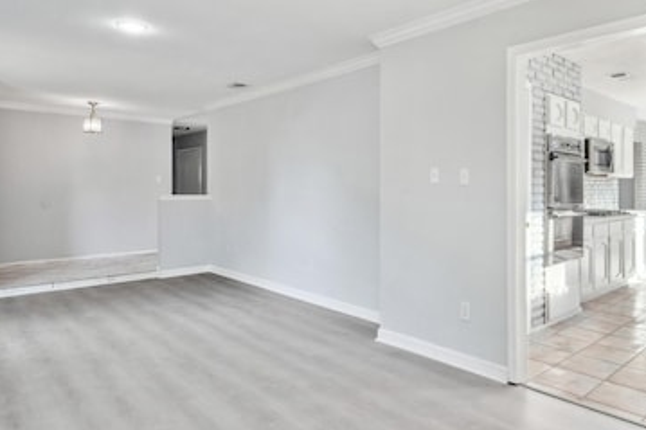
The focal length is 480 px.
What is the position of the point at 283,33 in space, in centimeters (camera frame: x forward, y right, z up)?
(410, -31, 155)

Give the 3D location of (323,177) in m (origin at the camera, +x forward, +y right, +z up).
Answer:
(5.47, 0.04, 0.44)

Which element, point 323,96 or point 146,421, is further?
point 323,96

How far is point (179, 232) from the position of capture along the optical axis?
7756 millimetres

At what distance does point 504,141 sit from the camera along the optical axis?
314cm

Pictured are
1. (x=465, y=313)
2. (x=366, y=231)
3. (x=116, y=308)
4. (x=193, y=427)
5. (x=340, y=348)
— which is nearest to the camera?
(x=193, y=427)

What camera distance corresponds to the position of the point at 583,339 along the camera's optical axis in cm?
399

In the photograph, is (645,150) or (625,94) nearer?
(625,94)

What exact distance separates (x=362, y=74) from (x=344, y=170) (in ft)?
3.32

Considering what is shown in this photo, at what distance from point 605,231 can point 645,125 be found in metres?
4.15

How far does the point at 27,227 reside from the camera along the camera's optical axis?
8706mm

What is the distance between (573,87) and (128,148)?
7706 millimetres

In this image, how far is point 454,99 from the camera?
349cm

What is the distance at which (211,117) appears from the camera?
8011mm

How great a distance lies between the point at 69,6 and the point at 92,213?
20.1ft

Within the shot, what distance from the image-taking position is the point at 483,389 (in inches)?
125

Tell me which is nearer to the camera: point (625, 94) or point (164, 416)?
point (164, 416)

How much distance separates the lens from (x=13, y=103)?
26.6 feet

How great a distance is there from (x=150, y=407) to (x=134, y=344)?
138cm

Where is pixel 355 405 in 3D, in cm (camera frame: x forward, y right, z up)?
(308, 23, -117)

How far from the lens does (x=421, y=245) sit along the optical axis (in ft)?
12.6

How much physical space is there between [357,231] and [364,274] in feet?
1.47

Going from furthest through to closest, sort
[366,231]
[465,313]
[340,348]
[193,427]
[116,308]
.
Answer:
[116,308]
[366,231]
[340,348]
[465,313]
[193,427]
